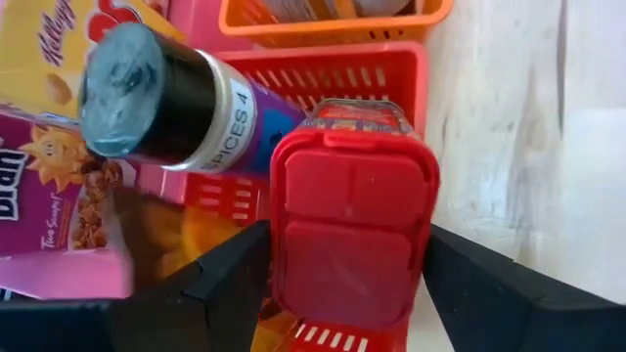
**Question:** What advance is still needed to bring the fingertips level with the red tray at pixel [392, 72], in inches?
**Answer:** approximately 2.2 in

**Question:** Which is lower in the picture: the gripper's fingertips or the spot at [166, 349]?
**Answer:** the spot at [166, 349]

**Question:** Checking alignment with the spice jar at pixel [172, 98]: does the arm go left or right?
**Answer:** left

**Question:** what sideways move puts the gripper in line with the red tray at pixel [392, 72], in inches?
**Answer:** right: 1.0 in

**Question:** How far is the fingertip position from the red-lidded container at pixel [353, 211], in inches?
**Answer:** approximately 0.8 in

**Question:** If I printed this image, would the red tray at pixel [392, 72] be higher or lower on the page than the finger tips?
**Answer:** higher

